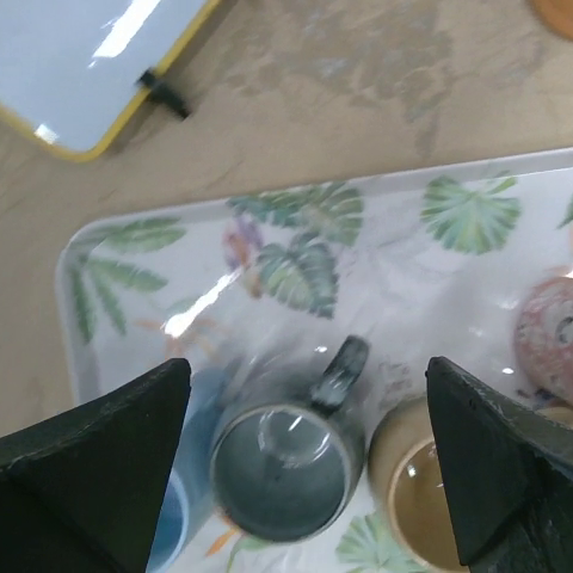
Operator: Which side edge, right or left, would the leaf-patterned tray seen at 420,262 leave the frame through if it took the shortest horizontal path out? Return JSON.
Robot: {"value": "right"}
Operator: Does a push to the left in the image carry the pale yellow ceramic mug seen at 405,472 toward or away from the dark grey-blue cup seen at 288,447? Return JSON.
Robot: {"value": "toward"}
Operator: Suppose the pale yellow ceramic mug seen at 405,472 is pushed on its right side, camera view. Does it slide toward the dark grey-blue cup seen at 288,447? Return JSON.
Robot: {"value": "yes"}
Operator: If this photo were rotated a quarter turn anticlockwise, which part would the leaf-patterned tray seen at 420,262 end up in, top or bottom? Return JSON.
Robot: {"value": "top"}
